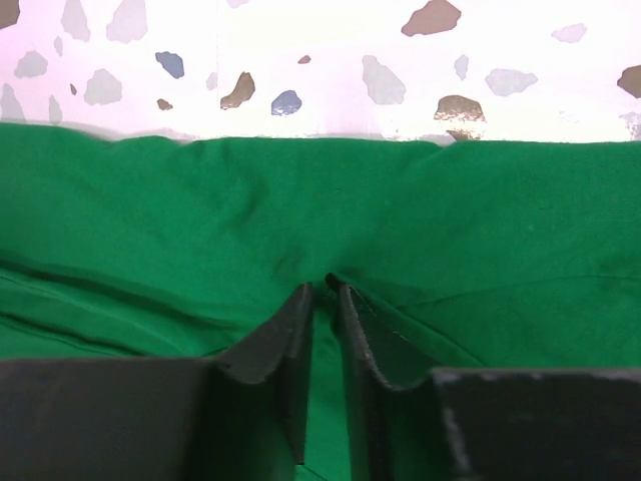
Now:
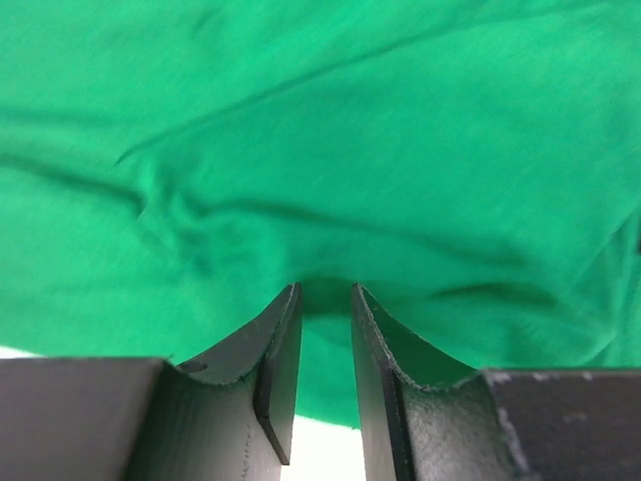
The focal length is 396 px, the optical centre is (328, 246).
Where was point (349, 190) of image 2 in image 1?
hidden
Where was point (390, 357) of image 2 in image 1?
on the gripper
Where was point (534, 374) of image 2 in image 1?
on the gripper
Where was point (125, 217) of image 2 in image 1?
hidden
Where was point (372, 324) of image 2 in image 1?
on the gripper
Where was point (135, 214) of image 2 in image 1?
hidden
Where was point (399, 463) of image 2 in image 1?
on the gripper
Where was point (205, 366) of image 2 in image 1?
on the gripper
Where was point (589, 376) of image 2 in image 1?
on the gripper
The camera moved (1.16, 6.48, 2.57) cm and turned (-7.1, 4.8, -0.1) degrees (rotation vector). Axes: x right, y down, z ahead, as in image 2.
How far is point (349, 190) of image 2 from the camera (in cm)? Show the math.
Same point in image 1: hidden, so can't triangulate
Depth ≈ 15.2 cm
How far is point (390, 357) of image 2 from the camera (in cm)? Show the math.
Same point in image 1: it moves with the camera, so can't triangulate
Depth ≈ 7.9 cm
